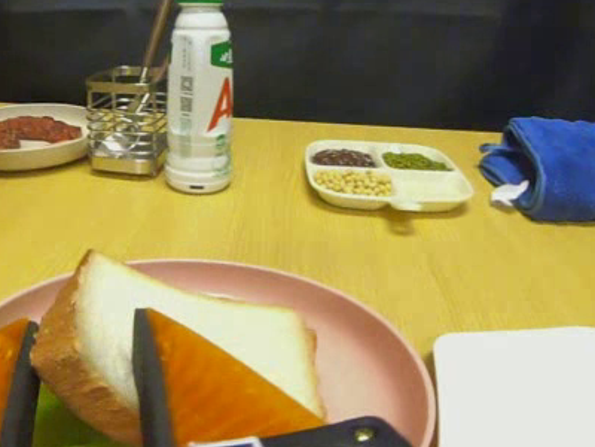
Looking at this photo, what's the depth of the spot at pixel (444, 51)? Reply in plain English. It's roughly 74.5cm from the lens.
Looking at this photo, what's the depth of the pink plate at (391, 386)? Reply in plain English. It's roughly 22.1cm from the lens.
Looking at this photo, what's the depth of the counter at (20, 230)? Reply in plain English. It's roughly 33.8cm from the lens.
